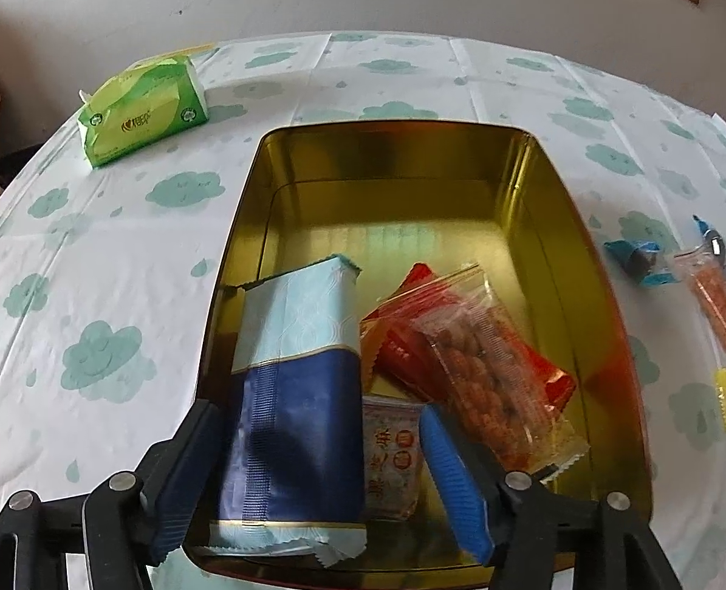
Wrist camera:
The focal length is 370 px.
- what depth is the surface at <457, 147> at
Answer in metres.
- ~0.228 metres
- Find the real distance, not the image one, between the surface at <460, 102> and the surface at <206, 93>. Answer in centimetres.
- ~28.4 centimetres
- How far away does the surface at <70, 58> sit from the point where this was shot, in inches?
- ~39.4 inches
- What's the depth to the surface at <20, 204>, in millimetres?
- ~291 millimetres
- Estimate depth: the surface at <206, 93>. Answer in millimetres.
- ~366 millimetres
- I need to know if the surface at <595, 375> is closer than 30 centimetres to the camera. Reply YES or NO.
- YES
